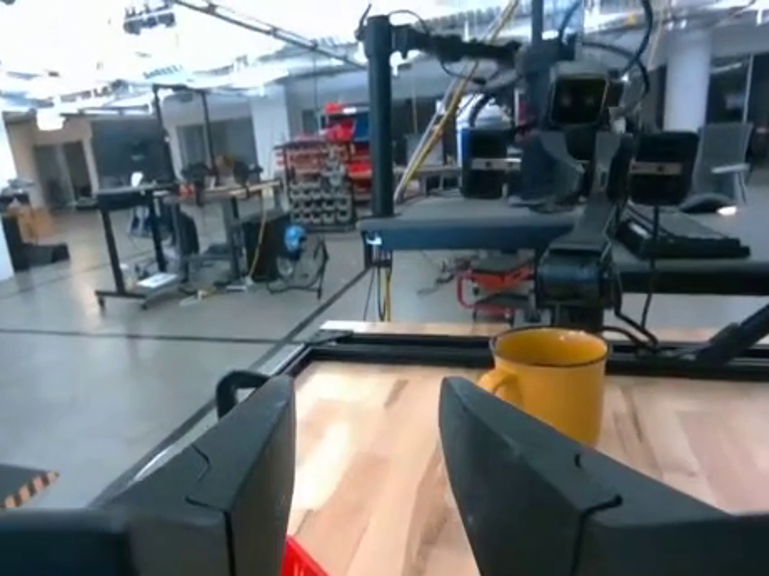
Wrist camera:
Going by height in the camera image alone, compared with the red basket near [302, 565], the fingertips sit higher.
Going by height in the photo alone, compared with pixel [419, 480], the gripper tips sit higher.
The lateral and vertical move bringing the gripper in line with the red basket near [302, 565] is 1 inch to the left and 8 inches down.
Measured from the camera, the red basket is 13 inches away.
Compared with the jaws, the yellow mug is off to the right.
